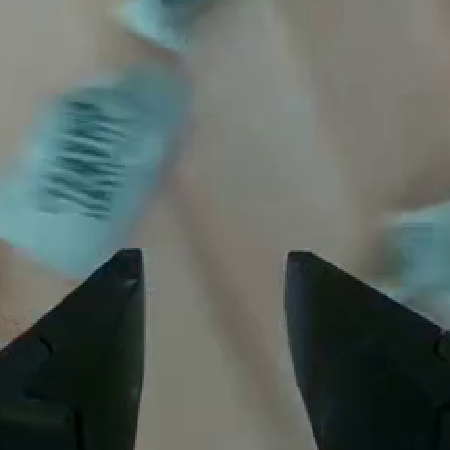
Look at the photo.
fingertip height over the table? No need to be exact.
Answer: 5cm.
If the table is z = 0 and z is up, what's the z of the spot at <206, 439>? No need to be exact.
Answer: 0cm.
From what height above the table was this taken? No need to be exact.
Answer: 16cm.
